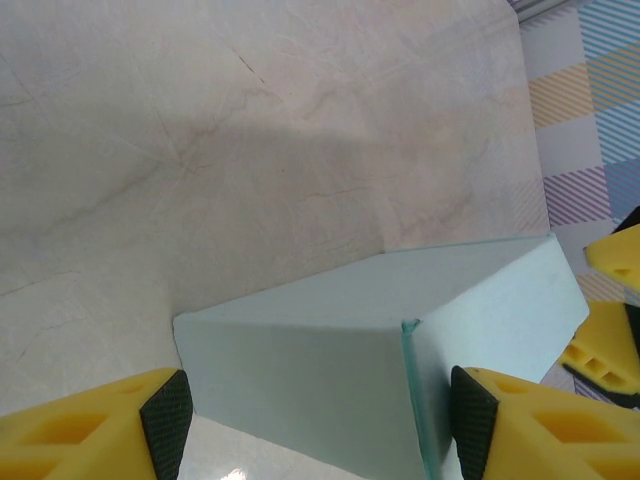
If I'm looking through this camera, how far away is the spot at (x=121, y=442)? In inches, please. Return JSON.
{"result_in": 2.5}

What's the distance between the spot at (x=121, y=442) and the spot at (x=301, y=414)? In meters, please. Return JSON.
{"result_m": 0.057}

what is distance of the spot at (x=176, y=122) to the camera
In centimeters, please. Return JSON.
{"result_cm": 16.3}

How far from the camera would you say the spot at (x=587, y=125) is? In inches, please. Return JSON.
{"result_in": 25.5}

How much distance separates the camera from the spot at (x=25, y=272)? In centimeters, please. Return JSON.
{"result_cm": 11.9}

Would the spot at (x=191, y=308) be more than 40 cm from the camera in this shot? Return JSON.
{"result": false}

